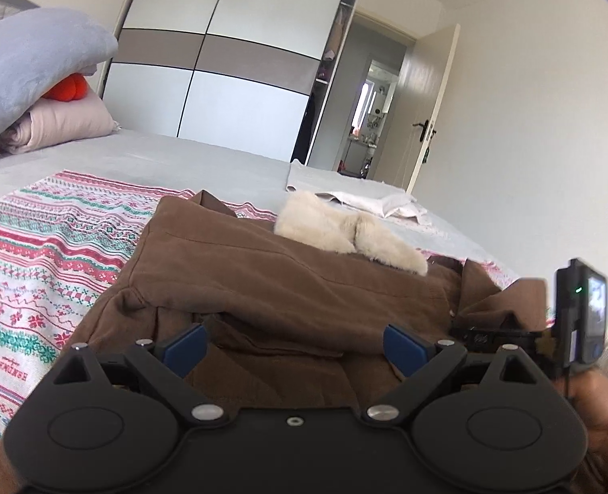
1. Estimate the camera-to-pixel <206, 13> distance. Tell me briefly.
1.57 meters, roughly.
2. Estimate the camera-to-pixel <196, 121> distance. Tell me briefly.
1.89 meters, roughly.
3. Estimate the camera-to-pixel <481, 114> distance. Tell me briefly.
1.55 meters, roughly.
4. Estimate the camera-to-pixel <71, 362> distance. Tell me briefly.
0.07 meters, roughly.
